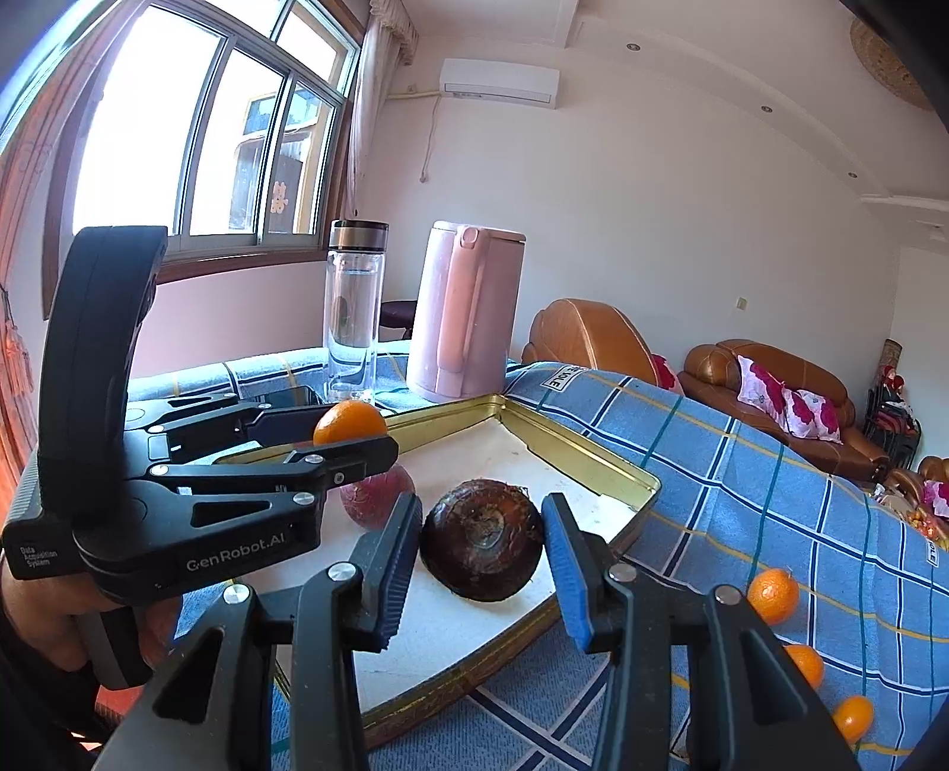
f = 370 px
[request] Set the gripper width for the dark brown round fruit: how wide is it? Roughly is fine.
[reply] about 39 mm
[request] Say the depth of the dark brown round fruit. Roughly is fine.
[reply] about 105 mm
